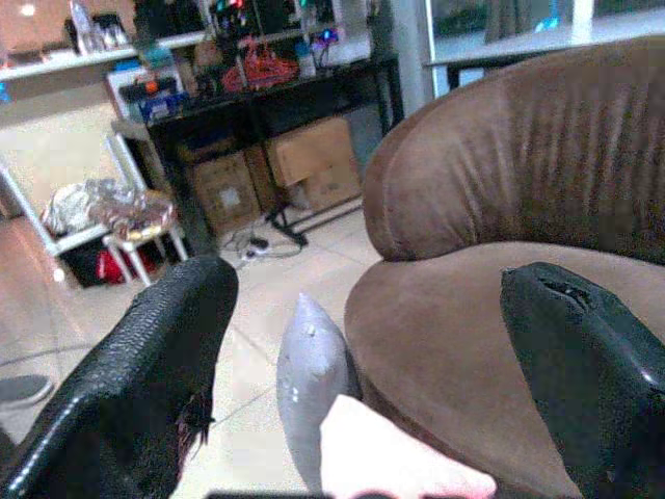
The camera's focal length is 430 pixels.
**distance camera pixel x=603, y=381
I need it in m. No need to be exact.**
Looks like 0.07 metres.

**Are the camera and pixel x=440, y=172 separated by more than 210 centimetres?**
no

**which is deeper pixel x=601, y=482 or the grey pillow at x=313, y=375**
That would be the grey pillow at x=313, y=375.

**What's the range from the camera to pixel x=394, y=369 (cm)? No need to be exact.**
It's 65 centimetres away.

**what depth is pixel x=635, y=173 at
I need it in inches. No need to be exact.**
About 29 inches from the camera.

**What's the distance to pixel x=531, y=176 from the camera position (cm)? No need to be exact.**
Looks like 85 centimetres.

